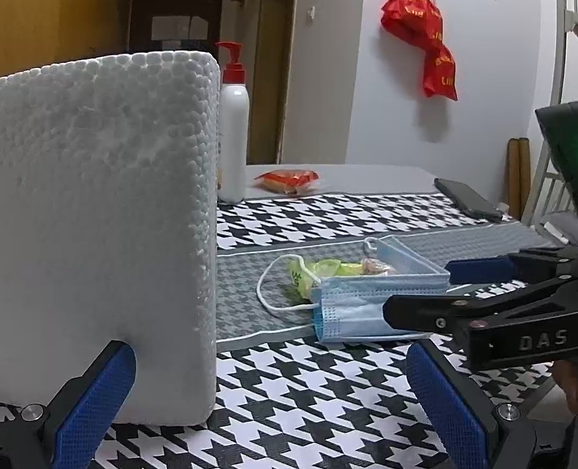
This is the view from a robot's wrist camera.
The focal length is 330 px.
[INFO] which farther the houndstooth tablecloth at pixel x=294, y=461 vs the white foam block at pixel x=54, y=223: The houndstooth tablecloth
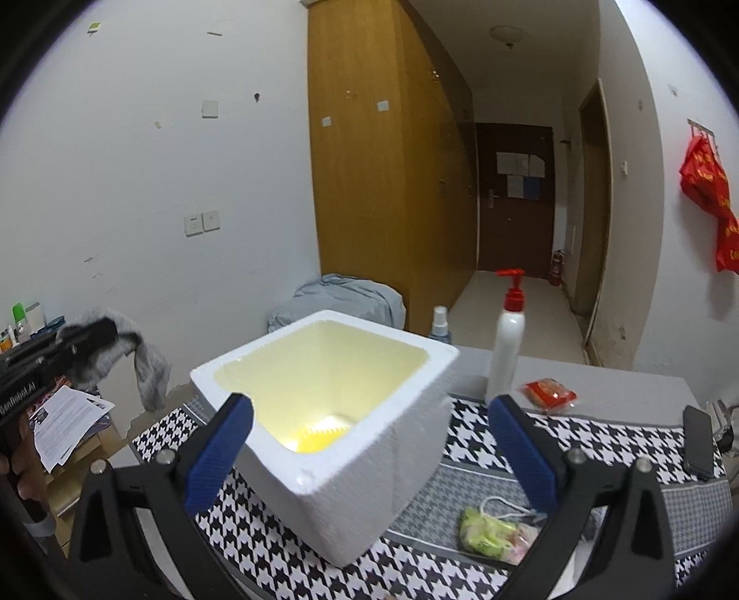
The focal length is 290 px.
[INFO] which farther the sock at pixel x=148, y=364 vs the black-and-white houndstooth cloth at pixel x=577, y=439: The black-and-white houndstooth cloth
